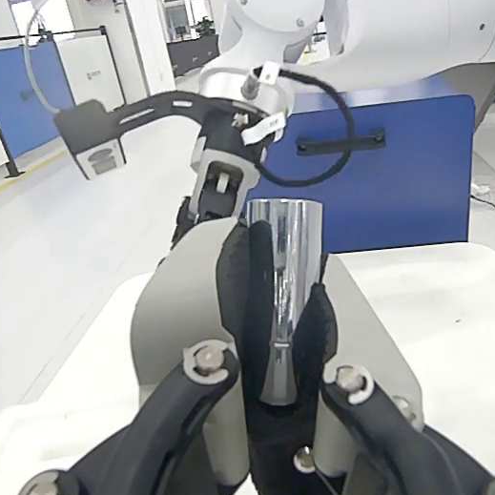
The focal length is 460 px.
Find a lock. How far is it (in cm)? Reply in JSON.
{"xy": [285, 257], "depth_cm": 10.9}
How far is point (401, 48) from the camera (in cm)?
36.6
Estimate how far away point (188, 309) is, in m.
0.096
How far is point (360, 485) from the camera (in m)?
0.081
